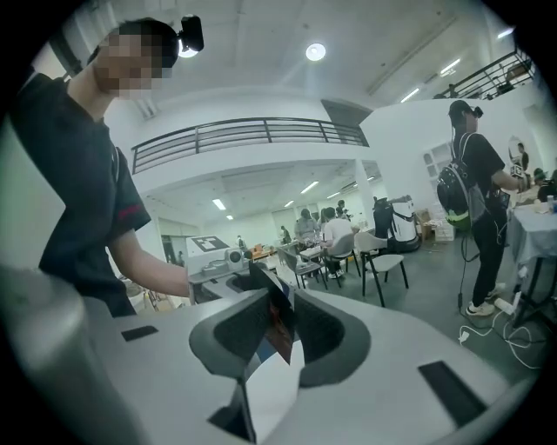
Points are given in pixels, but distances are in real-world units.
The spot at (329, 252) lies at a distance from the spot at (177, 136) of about 4114 millimetres.
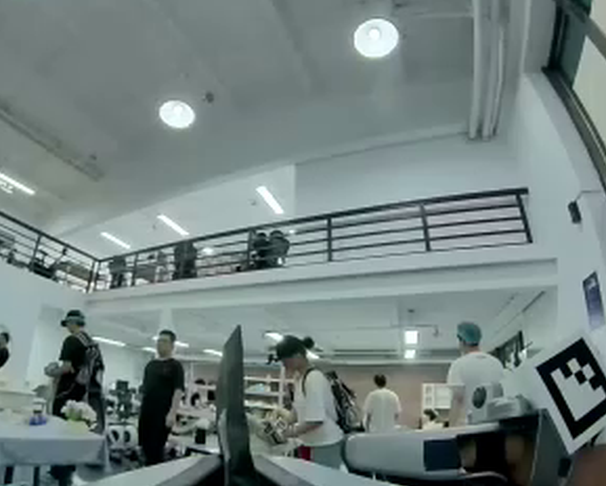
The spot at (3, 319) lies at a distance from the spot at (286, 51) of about 6348 millimetres.
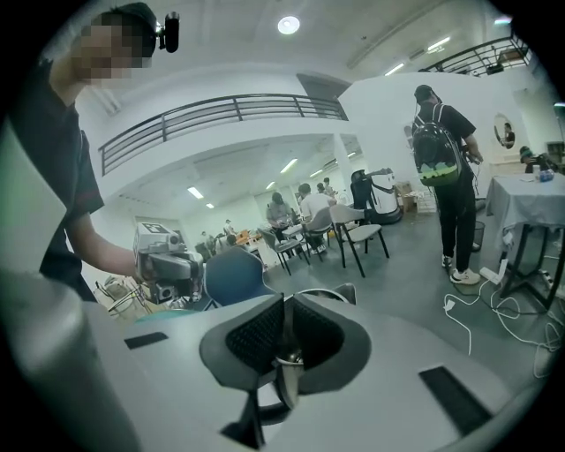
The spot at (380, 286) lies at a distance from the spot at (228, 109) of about 4316 millimetres.
